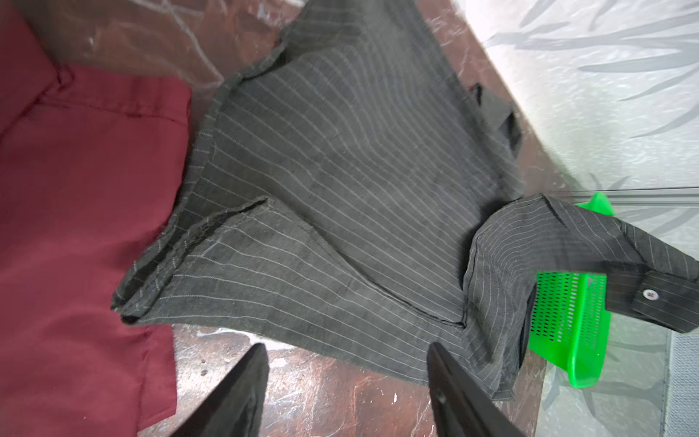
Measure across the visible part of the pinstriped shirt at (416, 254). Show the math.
Real size ~ 37.0 cm
Edges: (392, 375), (454, 74)
Apparent size = sqrt((454 - 392)**2 + (375 - 74)**2) = 307 px
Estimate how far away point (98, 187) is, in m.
0.133
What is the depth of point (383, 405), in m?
0.312
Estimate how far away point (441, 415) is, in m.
0.082
